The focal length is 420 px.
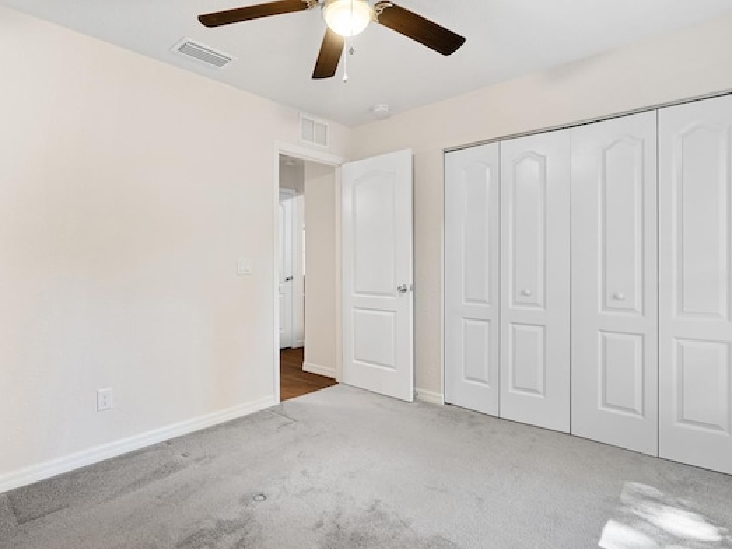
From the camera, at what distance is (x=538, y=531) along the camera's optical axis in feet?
6.01

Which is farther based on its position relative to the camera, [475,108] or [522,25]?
[475,108]

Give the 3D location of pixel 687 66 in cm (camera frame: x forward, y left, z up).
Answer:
(244, -176, 115)

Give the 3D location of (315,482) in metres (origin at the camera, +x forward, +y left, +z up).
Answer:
(2.16, 0.27, -1.08)

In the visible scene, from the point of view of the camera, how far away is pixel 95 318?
7.56 ft

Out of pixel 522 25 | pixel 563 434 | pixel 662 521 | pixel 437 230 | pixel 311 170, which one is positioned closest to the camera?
pixel 662 521

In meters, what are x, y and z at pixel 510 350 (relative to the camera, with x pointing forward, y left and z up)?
(3.11, -1.03, -0.55)

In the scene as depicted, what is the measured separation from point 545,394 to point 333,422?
58.1 inches

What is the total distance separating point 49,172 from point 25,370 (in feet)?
3.43

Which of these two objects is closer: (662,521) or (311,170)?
(662,521)

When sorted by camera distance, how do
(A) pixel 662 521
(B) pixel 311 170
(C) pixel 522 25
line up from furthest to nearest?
(B) pixel 311 170 > (C) pixel 522 25 > (A) pixel 662 521

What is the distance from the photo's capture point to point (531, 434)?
2.86 m

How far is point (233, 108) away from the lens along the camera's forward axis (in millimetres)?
2979

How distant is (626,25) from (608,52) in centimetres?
28

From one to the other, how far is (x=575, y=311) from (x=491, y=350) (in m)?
0.65

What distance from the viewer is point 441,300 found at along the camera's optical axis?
11.3ft

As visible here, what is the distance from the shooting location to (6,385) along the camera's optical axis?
6.55ft

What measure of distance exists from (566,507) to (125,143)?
305 centimetres

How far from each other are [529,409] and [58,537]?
279 centimetres

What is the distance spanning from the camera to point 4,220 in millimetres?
1992

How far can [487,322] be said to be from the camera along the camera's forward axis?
3224 mm

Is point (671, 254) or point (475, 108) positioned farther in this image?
point (475, 108)

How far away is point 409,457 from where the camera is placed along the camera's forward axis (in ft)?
8.16
